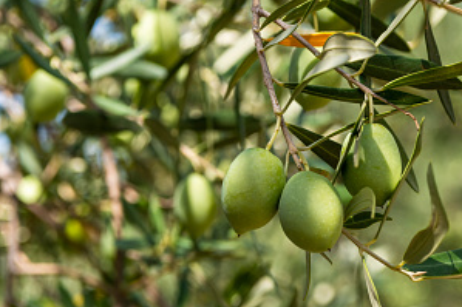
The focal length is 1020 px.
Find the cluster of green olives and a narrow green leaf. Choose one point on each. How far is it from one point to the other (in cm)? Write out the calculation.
Cluster of green olives: at (308, 190), depth ≈ 28.1 cm
Narrow green leaf: at (360, 96), depth ≈ 30.8 cm
Difference in the image plane ≈ 3.1 cm
Depth difference = 30.8 − 28.1 = 2.7 cm
Straight-line distance = √(difference in the image plane² + depth difference²) = √(3.1² + 2.7²) = 4.1 cm
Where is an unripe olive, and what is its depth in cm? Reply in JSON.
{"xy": [252, 188], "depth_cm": 29.1}
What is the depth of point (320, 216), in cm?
27.9
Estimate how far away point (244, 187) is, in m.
0.290
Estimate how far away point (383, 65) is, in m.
0.318
